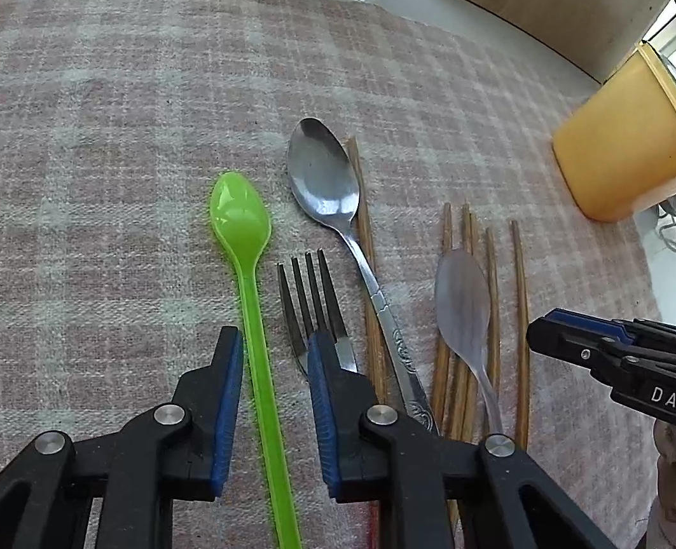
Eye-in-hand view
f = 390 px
the depth at the point at (391, 447) in millimetres? 72
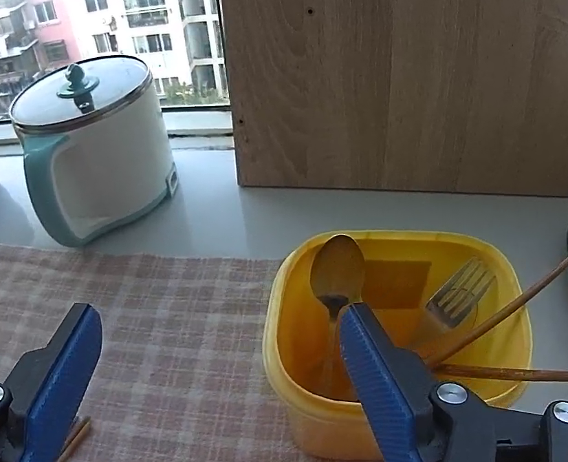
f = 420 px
the depth at the point at (453, 183) in millimetres? 483
